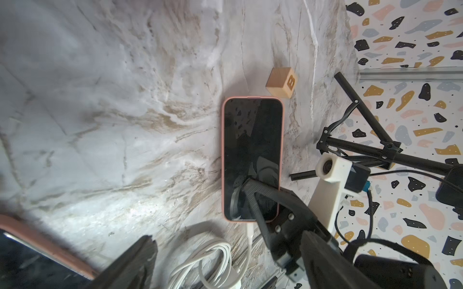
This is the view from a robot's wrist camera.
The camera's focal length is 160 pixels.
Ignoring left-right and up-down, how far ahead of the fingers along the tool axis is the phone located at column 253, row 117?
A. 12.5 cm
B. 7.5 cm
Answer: A.
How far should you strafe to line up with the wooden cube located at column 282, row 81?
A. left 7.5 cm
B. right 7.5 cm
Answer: B.
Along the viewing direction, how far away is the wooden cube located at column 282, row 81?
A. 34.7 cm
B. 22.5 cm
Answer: B.
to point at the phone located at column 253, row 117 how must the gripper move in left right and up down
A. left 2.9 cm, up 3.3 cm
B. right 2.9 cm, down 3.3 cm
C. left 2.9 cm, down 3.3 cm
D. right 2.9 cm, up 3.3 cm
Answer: D.
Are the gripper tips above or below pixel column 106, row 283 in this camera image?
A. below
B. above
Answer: B.
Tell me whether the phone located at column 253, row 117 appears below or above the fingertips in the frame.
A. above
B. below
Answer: A.
